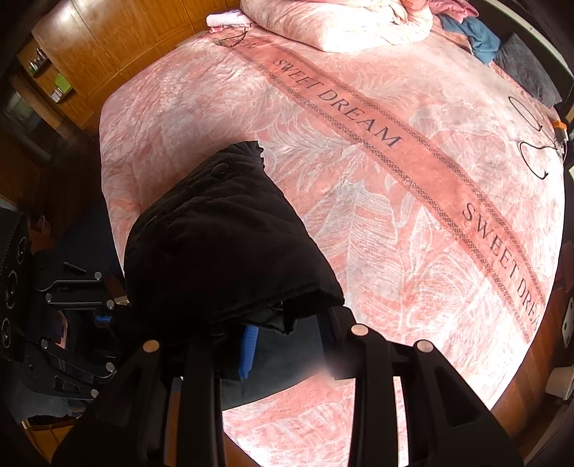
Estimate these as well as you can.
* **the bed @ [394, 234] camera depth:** 30.4cm
